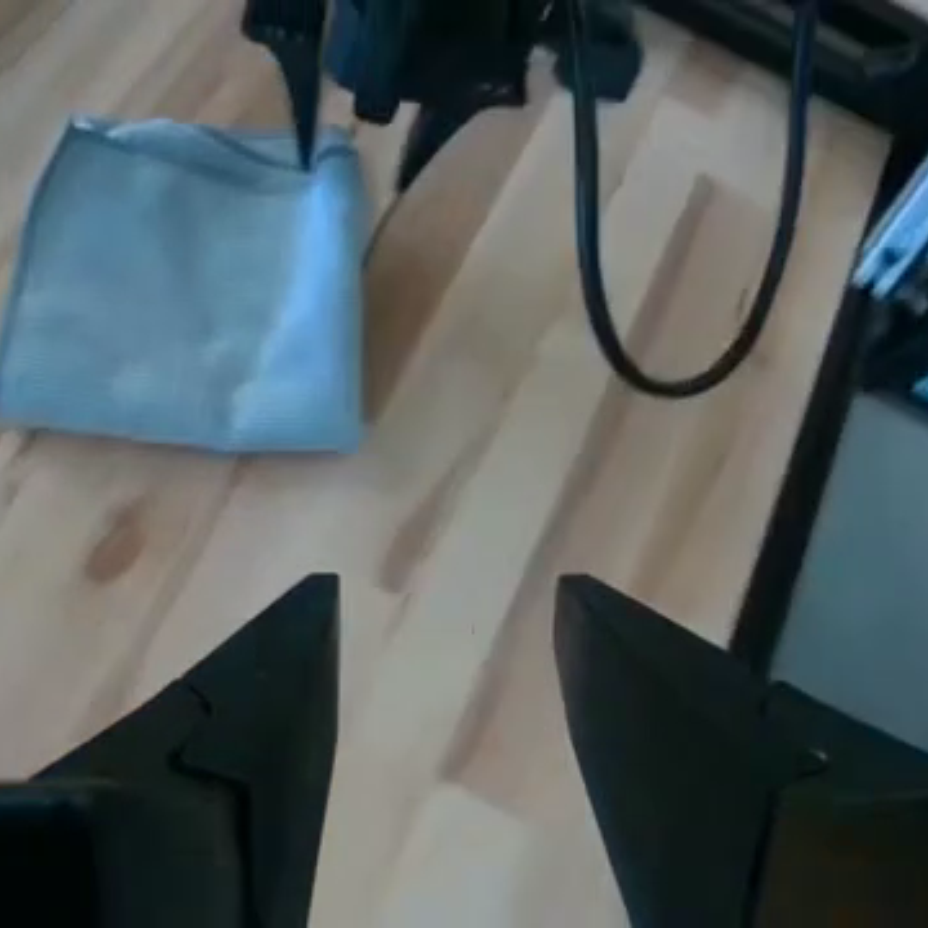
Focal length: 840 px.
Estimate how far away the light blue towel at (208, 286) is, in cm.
36.7
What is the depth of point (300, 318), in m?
0.371
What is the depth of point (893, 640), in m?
1.256
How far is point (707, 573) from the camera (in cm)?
37.0
